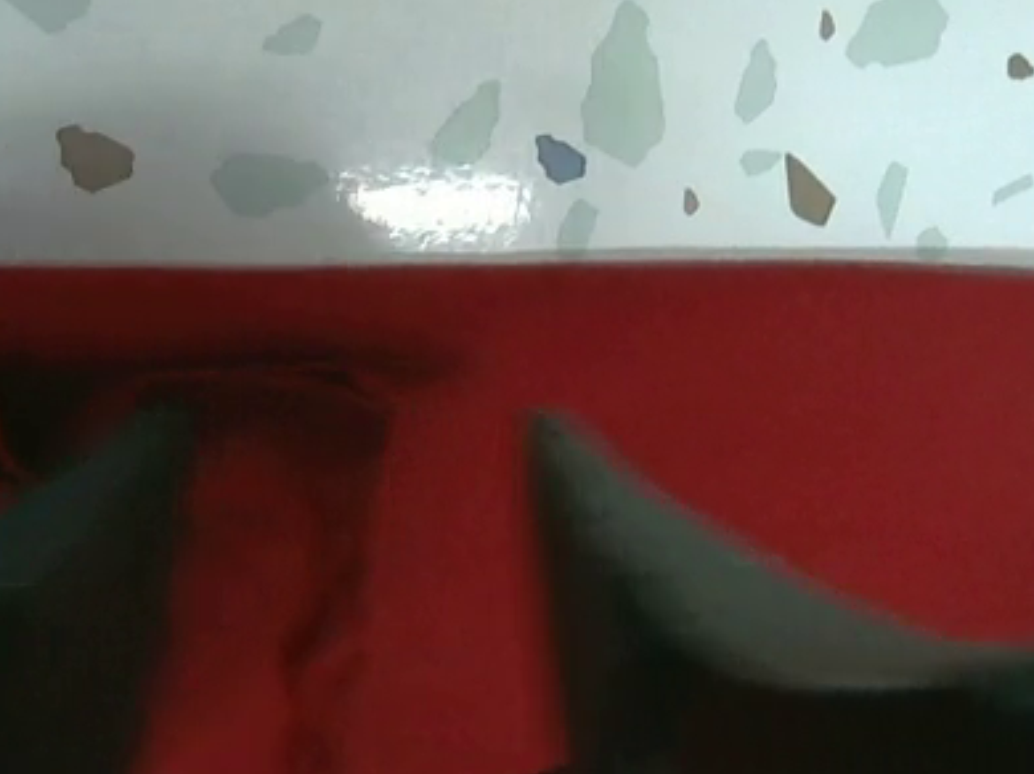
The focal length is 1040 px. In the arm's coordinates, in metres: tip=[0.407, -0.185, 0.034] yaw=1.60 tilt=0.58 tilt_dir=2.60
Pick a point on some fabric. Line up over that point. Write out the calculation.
Fabric: at (982, 454)
Going straight down, the gripper lands at: (321, 376)
Offset right in the image ≈ 0.154 m
Offset up in the image ≈ -0.047 m
Image right, in the arm's axes = (cos(yaw), sin(yaw)) = (cos(1.60), sin(1.60)) = (-0.029, 1.000)
Image up, in the arm's axes = (-sin(yaw), cos(yaw)) = (-1.000, -0.029)
Move = offset right · image right + offset up · image up = 0.154 · (-0.029, 1.000) + (-0.047) · (-1.000, -0.029) = (0.043, 0.155) m
New position = tip + move = (0.407, -0.185) + (0.043, 0.155) = (0.450, -0.030) m
Distance to move = √(0.043² + 0.155²) = 0.161 m
Lined up before moving (within 0.02 m)? 0.161 ≥ 0.02, so no
